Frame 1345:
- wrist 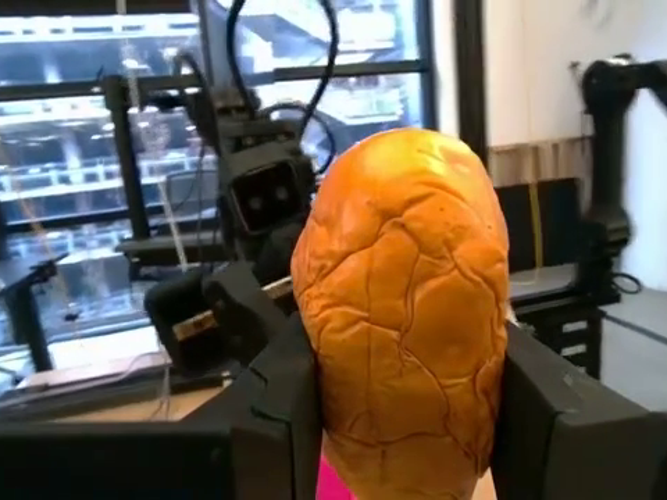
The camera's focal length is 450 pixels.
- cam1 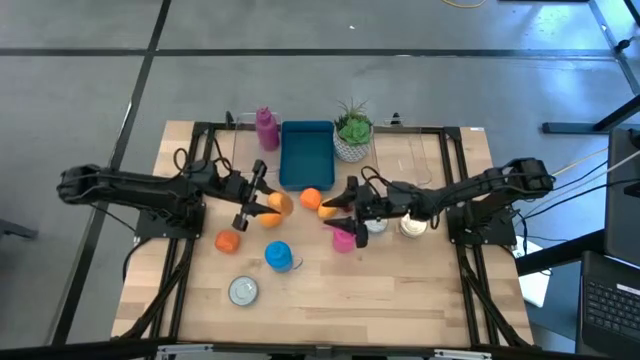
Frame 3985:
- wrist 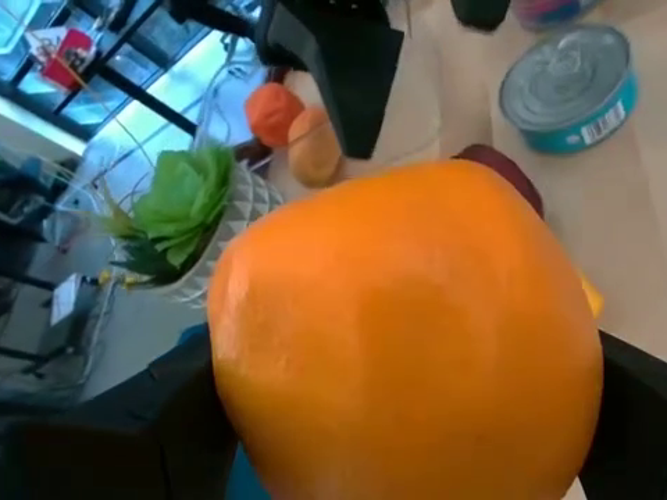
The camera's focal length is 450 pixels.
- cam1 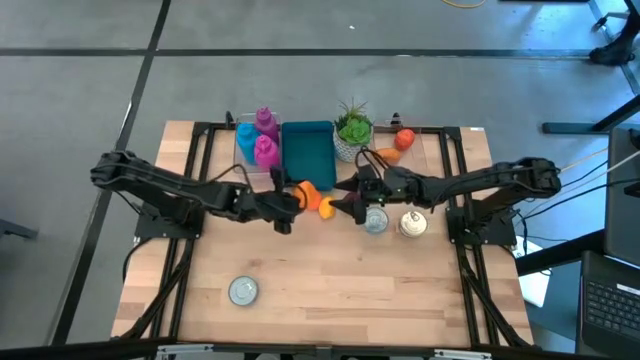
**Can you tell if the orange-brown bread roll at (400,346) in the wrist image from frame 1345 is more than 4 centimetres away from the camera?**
yes

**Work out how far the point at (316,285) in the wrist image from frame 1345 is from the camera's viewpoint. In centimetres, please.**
8.5

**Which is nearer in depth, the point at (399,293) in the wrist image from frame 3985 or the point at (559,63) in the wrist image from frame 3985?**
point at (399,293) in the wrist image from frame 3985

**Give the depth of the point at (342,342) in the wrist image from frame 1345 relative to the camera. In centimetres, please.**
8.1

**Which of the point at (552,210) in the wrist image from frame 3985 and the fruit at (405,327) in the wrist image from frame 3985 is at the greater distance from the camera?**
point at (552,210) in the wrist image from frame 3985

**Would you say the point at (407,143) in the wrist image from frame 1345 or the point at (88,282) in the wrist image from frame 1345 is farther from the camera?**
point at (88,282) in the wrist image from frame 1345

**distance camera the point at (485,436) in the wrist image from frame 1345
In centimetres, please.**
7.9

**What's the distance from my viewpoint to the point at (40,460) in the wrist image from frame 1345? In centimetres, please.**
3.7

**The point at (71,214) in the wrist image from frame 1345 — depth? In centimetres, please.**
281.6

